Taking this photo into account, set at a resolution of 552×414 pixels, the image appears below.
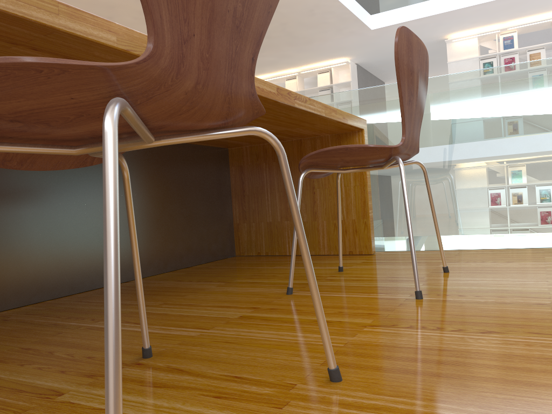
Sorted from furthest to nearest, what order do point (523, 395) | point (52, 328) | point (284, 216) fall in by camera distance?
point (284, 216), point (52, 328), point (523, 395)

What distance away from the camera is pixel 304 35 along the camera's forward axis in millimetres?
7275

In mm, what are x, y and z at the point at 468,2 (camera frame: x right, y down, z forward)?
(2622, -2776, 6505)

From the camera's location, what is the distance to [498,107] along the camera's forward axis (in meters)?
2.00

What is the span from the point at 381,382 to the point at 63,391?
0.47 metres

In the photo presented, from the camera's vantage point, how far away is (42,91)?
0.42 m

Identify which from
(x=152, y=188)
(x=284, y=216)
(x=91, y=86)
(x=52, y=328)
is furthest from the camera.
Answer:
(x=284, y=216)

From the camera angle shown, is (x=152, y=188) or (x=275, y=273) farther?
(x=152, y=188)

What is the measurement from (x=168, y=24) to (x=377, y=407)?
0.50 metres

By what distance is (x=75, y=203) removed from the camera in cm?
163

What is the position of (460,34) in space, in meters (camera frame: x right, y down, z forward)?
(2.95, -2.76, 7.64)

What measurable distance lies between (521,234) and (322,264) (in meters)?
0.84

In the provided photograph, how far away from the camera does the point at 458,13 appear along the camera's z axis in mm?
6746

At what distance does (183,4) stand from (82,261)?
4.46 ft

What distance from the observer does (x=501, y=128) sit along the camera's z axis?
2004 millimetres

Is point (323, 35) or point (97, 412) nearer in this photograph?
point (97, 412)

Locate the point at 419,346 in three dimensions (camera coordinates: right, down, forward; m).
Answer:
(0.24, 0.24, 0.81)

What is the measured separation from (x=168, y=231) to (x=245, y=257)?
1.56 ft

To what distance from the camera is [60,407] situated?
2.15 ft

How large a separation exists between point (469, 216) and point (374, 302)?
109 centimetres

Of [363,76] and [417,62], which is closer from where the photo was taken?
[417,62]

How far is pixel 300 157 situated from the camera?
89.4 inches

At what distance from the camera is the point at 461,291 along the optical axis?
4.02ft
